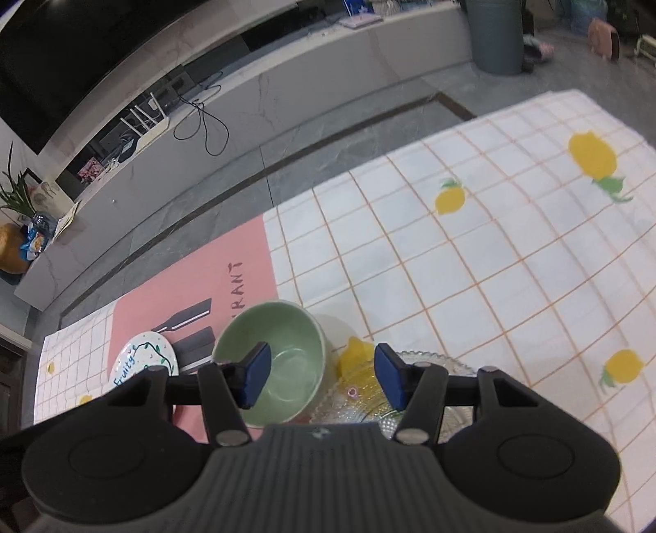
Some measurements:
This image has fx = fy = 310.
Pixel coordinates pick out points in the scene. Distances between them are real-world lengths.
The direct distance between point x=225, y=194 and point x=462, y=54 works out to 124.9 cm.
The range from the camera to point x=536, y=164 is 25.9 cm.
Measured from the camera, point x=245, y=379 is 9.5 cm away.
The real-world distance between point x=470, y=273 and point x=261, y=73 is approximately 113.9 cm.
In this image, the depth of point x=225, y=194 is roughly 115.2 cm.
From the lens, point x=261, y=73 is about 98.1 cm away.
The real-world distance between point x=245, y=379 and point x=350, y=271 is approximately 19.9 cm.
